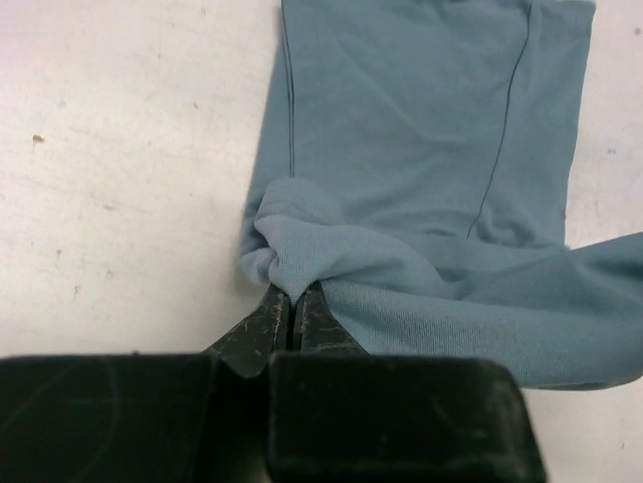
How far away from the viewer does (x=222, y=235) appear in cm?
26.8

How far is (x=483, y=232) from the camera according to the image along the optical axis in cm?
28.5

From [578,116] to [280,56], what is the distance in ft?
0.857

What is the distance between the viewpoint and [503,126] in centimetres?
31.5

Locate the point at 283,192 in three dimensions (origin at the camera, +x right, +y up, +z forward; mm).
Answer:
(-20, 35, 265)

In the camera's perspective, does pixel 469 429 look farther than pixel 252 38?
No

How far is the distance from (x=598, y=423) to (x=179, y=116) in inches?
14.84

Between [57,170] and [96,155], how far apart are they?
0.026m

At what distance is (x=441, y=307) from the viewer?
0.163 m

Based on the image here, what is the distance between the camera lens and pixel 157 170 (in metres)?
0.270

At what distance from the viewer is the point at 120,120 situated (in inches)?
10.73

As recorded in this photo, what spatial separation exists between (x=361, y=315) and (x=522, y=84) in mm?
291

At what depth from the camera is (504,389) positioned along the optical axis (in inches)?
1.31

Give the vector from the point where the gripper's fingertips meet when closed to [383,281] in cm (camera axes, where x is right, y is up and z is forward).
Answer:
(3.3, 0.2, 1.0)

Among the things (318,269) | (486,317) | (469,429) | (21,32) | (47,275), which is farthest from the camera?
(21,32)

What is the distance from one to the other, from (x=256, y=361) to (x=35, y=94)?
0.290 metres

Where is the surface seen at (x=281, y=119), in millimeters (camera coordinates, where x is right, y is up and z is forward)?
(-24, 93, 291)

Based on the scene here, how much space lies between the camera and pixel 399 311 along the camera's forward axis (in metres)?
0.156

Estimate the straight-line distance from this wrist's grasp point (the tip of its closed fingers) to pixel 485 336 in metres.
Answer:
0.086

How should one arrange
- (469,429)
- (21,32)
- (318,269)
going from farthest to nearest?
(21,32), (318,269), (469,429)

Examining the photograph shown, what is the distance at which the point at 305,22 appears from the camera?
1.032 feet

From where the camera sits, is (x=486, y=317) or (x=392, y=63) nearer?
(x=486, y=317)

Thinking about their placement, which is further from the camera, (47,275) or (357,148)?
(357,148)

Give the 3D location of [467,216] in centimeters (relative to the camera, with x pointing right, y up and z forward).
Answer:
(11.2, 2.1, 28.6)

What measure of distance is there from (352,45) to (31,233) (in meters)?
0.270

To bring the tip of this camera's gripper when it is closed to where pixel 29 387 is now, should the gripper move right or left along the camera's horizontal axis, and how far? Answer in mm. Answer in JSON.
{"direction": "left", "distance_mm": 19}

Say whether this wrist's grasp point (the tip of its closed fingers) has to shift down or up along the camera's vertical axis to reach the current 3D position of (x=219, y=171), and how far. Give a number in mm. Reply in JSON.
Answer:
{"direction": "up", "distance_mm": 68}
